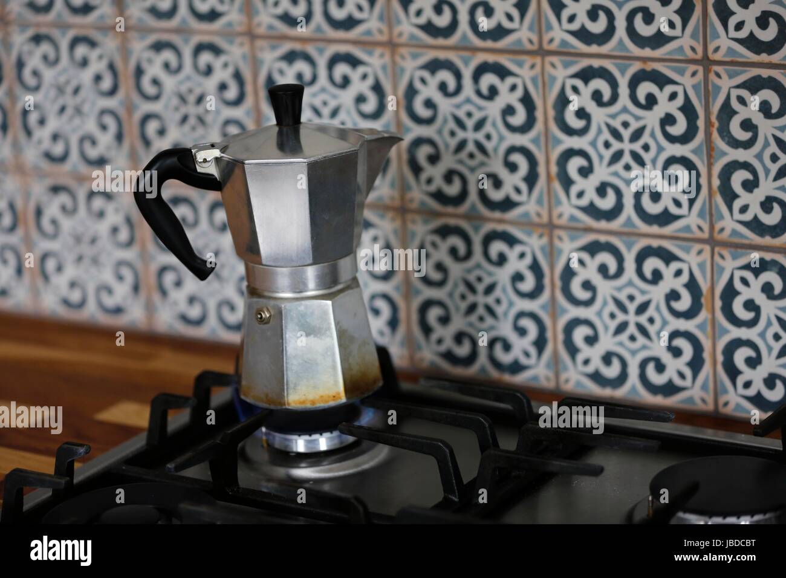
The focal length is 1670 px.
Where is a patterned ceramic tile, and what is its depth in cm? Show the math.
Location: (634, 319)
Endpoints: (576, 233), (688, 407)
Size in the image = √((688 − 576)² + (407 − 233)²) = 207 px
Actual size ≈ 14.8 cm
Depth = focal length × actual size / size in the image = 1670 × 14.8 / 207 = 119.4 cm
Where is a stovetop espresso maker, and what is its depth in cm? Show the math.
Location: (287, 247)
Endpoints: (268, 91), (322, 405)
Size in the image = √((322 − 268)² + (405 − 91)²) = 319 px
Actual size ≈ 20.8 cm
Depth = focal length × actual size / size in the image = 1670 × 20.8 / 319 = 108.9 cm
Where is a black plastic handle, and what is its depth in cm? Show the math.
Location: (165, 212)
Endpoints: (164, 151), (201, 280)
Size in the image = √((201 − 164)² + (280 − 151)²) = 134 px
Actual size ≈ 8.7 cm
Depth = focal length × actual size / size in the image = 1670 × 8.7 / 134 = 108.4 cm
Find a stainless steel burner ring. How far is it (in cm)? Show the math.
Location: (312, 438)
Endpoints: (266, 446), (372, 416)
Size in the image = √((372 − 266)² + (446 − 416)²) = 110 px
Actual size ≈ 7.5 cm
Depth = focal length × actual size / size in the image = 1670 × 7.5 / 110 = 113.9 cm
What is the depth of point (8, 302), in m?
1.488
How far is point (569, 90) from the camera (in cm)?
116.4
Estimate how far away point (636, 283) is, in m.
1.178
